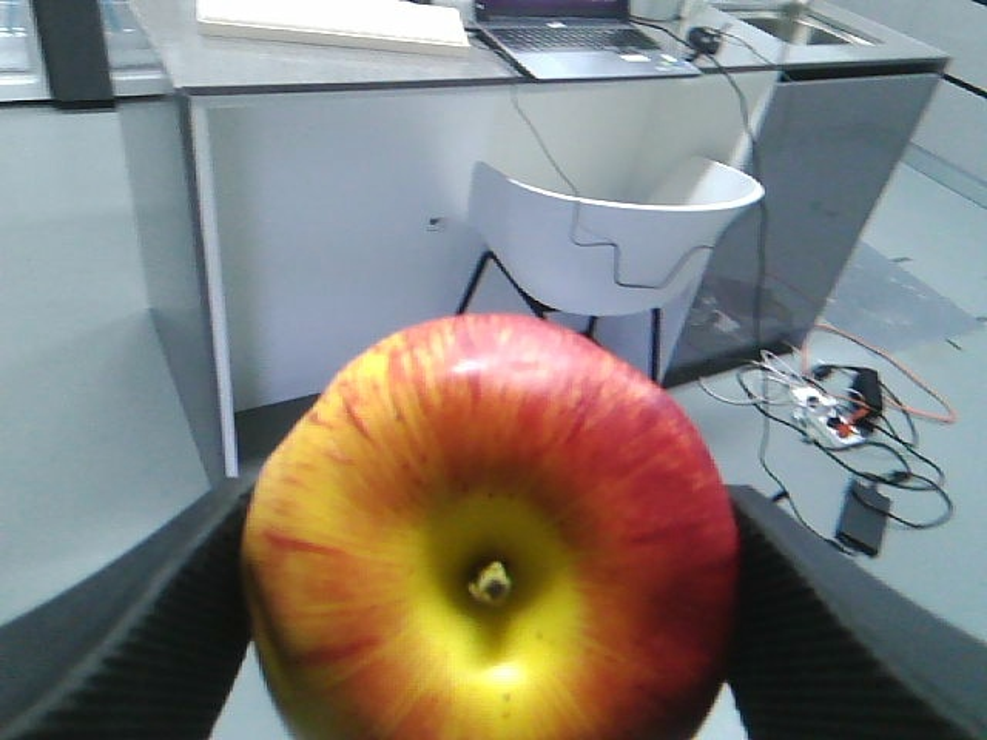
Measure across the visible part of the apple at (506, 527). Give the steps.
True size ≈ 6.7 cm
Edge pixels: (245, 527), (736, 527)
Apparent size = 736 − 245 = 491 px
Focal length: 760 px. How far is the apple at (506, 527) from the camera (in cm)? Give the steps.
Depth = focal length × true size ÷ apparent size = 760 × 6.7 ÷ 491 = 10.4 cm
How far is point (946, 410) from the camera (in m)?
2.285
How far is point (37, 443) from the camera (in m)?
1.677
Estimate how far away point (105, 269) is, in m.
2.184
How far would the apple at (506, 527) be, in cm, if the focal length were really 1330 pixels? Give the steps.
Depth = focal length × true size ÷ apparent size = 1330 × 6.7 ÷ 491 = 18.1 cm
